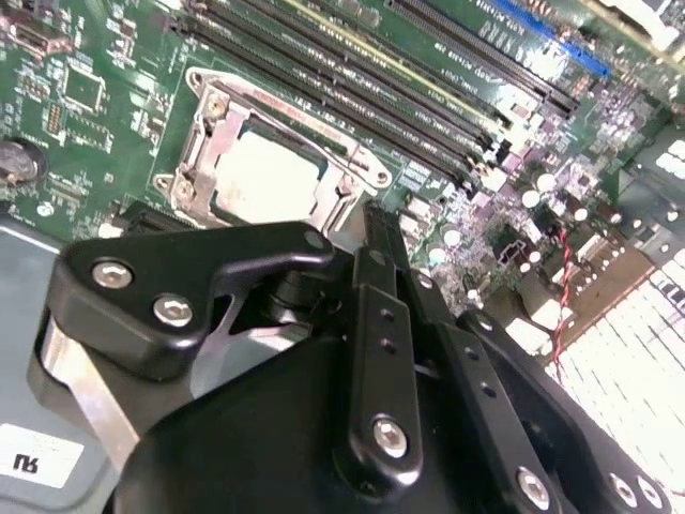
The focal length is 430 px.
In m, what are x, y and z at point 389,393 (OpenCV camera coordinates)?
(0.008, 0.024, 0.073)

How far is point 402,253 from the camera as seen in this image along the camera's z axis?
0.468 feet

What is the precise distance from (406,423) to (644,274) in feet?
0.553

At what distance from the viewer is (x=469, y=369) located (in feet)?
0.288

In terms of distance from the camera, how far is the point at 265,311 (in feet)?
0.364

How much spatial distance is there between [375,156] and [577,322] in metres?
0.127

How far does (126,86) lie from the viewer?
0.187 m

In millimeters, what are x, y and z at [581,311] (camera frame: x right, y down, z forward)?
(117, 28, 205)

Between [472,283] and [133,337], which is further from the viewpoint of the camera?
[472,283]

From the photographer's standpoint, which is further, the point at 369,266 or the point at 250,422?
the point at 369,266

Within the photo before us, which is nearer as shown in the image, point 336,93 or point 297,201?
point 336,93

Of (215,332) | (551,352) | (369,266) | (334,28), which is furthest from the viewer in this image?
(551,352)

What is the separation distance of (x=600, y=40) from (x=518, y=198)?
0.291 ft

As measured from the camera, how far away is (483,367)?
0.298 ft

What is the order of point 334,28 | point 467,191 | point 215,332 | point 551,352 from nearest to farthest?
point 215,332 → point 334,28 → point 467,191 → point 551,352

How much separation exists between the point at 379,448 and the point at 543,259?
190mm

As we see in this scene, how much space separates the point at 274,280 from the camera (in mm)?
110

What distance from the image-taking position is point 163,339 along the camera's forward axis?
0.068 meters

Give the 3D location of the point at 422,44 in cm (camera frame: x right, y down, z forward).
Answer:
(3.3, -8.5, 17.1)

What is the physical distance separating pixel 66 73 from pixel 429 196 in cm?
17.4

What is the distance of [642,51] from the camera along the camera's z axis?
0.365 ft

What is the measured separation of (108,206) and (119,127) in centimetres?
4.5

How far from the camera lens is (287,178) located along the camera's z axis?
7.78 inches
